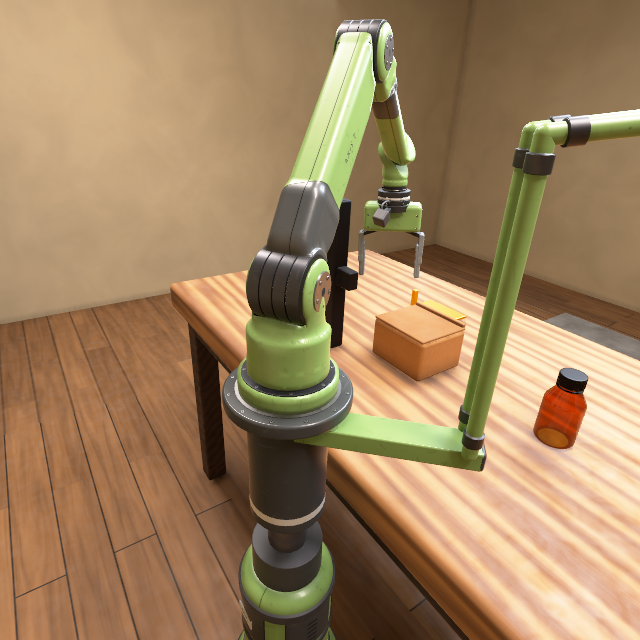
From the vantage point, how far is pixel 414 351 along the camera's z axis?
2.955ft

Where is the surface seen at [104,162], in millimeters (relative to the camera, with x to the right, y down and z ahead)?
(-1303, -953, 2681)

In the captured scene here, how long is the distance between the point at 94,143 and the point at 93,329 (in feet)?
3.614

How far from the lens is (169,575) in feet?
4.312

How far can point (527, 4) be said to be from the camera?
339.3 cm

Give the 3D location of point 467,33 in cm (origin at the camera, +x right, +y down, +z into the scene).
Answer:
(128.2, -249.0, 385.2)

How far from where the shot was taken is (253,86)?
3006mm

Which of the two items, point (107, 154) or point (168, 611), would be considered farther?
point (107, 154)

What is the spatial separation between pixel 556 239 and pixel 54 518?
3.757 meters

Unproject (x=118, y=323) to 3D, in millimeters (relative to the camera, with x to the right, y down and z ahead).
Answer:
(-1257, 22, 2766)

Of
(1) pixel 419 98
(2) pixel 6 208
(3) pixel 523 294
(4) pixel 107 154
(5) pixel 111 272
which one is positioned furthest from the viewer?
(1) pixel 419 98

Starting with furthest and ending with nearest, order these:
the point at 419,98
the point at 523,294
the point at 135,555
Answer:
the point at 419,98, the point at 523,294, the point at 135,555

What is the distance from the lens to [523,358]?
1.026 m

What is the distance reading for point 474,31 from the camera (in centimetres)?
379.5

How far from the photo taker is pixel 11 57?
2.270 m

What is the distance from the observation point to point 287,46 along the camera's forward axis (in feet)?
9.946

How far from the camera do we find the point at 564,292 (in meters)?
3.530

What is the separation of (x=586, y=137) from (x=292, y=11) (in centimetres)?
326.6

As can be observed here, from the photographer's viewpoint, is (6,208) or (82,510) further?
(6,208)

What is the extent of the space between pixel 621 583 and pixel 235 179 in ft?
10.219

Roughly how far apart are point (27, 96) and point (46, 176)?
410mm

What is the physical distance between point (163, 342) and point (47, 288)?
0.881 meters

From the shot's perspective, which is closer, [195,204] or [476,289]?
[195,204]
